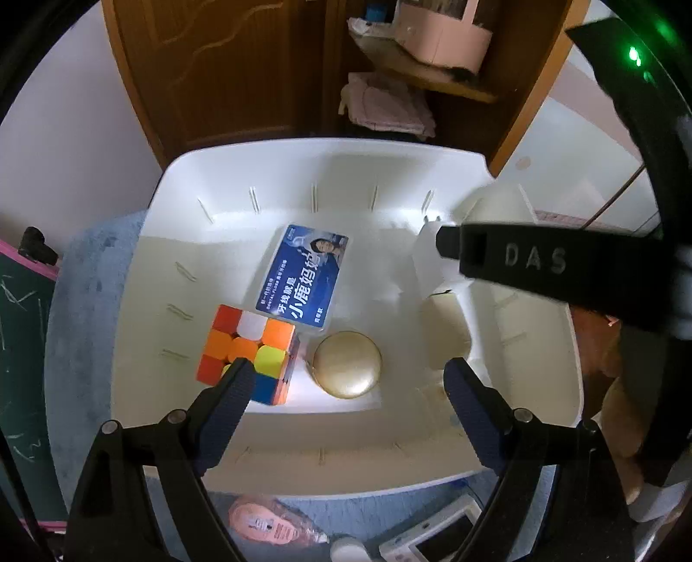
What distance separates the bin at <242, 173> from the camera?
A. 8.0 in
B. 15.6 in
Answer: A.
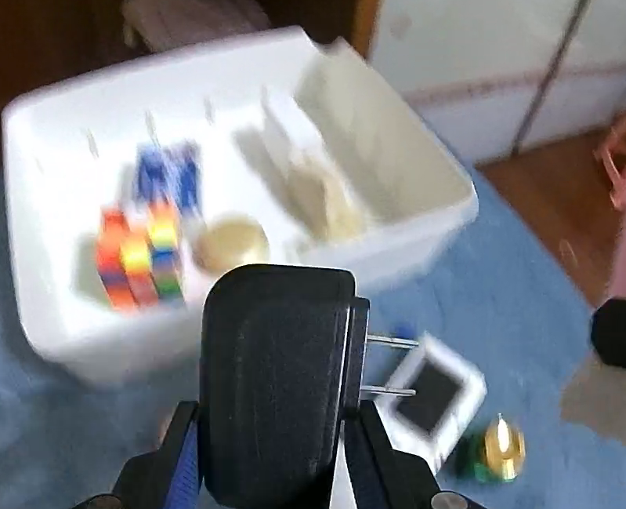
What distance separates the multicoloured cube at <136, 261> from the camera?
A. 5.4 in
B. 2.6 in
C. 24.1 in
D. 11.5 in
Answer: D.
